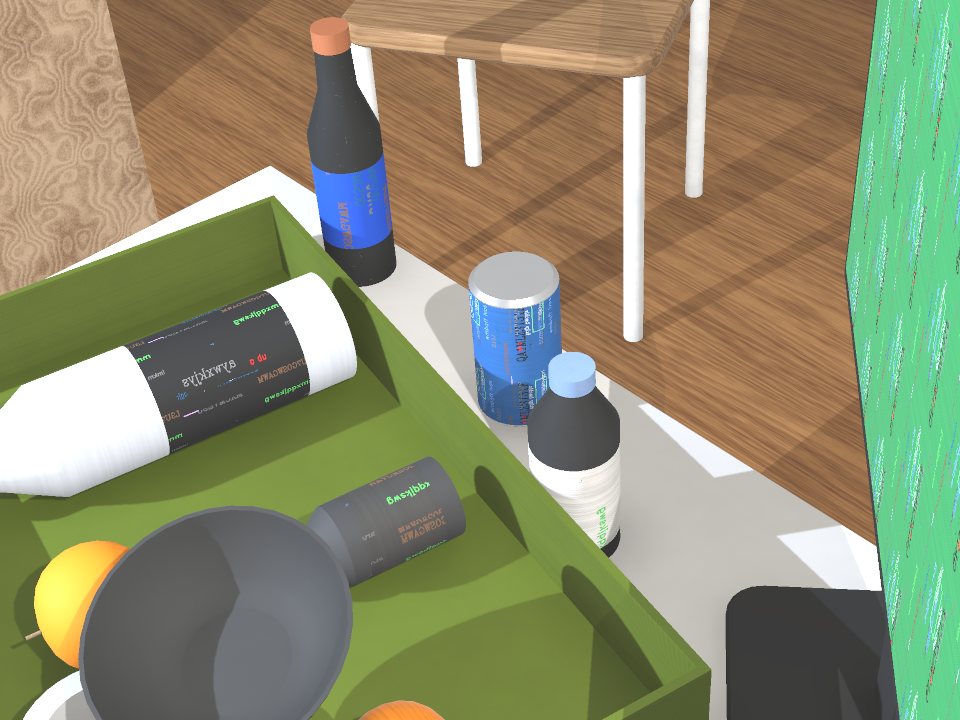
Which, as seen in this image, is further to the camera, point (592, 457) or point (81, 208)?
point (81, 208)

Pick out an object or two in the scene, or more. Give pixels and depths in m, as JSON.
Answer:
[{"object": "can", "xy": [514, 332], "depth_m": 1.086}, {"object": "bowl", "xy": [218, 622], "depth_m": 0.928}]

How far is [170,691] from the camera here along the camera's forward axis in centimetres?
90.6

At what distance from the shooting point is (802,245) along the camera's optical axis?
92.01 inches

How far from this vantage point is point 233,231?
1.270 meters

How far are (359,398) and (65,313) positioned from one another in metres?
0.255

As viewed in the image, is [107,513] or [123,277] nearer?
[107,513]

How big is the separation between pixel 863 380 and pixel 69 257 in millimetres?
1036

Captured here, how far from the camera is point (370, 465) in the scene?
112.4 cm

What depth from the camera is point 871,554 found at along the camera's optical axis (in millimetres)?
1031

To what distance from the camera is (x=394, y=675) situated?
97.4 cm

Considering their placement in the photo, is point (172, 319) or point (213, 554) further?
point (172, 319)

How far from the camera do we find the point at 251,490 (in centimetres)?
111.1

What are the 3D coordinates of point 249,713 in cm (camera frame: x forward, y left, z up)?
(89.2, 13.6, -20.8)

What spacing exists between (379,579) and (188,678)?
0.559 feet

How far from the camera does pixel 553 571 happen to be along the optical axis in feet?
3.345

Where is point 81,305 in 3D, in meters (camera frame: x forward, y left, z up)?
(1.230, 0.324, 0.044)

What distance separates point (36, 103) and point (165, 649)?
84.3 cm
